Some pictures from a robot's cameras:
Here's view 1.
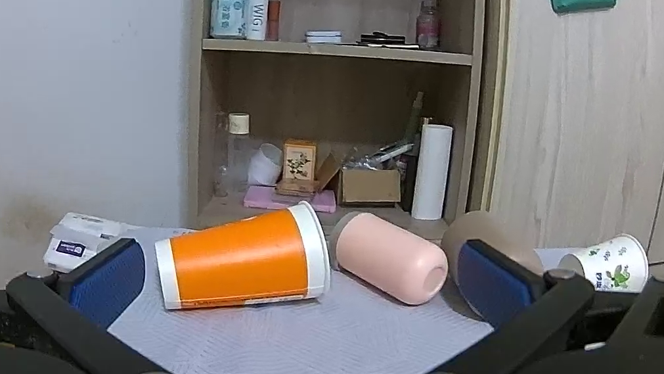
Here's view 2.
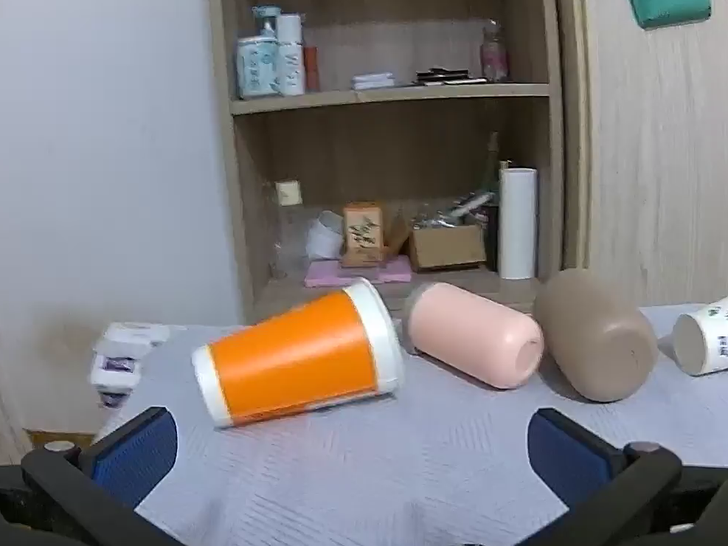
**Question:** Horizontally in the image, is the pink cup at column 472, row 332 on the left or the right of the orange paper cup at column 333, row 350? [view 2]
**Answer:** Right.

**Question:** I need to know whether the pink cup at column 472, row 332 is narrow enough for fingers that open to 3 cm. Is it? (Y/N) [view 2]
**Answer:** N.

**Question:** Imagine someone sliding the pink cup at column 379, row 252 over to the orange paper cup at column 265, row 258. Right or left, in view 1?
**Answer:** Left.

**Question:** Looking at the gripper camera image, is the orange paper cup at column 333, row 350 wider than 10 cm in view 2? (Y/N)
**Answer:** N.

